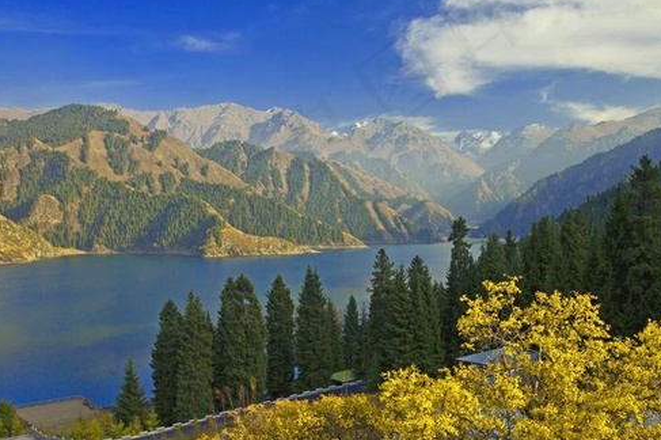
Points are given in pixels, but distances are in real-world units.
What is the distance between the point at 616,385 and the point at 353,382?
5039 cm

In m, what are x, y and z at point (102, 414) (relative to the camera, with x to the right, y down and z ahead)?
(-24.97, 21.48, 61.47)

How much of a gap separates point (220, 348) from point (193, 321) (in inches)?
233

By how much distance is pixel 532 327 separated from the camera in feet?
45.7

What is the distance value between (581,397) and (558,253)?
45.8 metres

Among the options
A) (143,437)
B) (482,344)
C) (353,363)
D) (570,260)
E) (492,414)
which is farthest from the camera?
(353,363)

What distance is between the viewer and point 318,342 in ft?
207

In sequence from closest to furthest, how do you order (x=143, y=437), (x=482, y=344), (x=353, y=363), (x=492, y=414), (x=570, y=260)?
(x=492, y=414), (x=482, y=344), (x=143, y=437), (x=570, y=260), (x=353, y=363)

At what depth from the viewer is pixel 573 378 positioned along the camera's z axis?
11.8 meters

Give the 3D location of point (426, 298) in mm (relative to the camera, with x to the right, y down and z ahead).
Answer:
(9827, 8014, 56059)

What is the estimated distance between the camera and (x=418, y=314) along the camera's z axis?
171 ft

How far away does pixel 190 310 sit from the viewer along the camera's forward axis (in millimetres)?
58463

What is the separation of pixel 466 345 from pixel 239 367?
1917 inches

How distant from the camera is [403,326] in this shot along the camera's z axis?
5199cm

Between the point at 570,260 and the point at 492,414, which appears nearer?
the point at 492,414

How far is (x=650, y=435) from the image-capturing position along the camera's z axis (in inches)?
446

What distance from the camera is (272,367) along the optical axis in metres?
64.2

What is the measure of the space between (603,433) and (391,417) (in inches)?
167

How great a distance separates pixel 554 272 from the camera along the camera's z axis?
51.8m

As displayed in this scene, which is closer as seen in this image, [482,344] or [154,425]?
[482,344]

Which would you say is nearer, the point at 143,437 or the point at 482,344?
the point at 482,344

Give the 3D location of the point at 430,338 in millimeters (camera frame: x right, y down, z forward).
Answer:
(9548, 11336, 52015)

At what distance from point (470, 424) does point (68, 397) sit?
76896 millimetres
